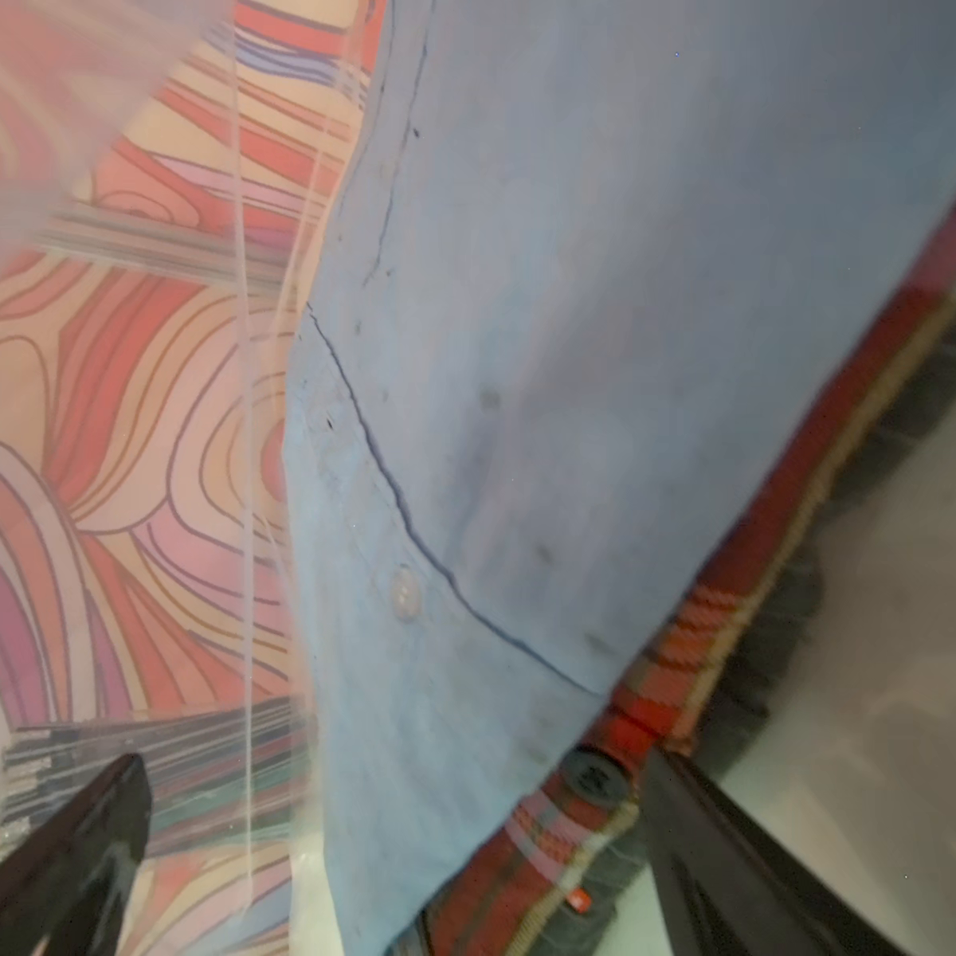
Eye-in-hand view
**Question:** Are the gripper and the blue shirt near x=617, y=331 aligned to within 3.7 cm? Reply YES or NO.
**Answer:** NO

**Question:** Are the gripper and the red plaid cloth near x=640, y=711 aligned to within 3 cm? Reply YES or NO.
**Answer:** NO

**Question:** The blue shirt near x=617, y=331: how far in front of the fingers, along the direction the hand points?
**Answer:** 1.0 in

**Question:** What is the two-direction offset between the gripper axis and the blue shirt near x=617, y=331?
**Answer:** right by 1.3 in, then up by 2.7 in

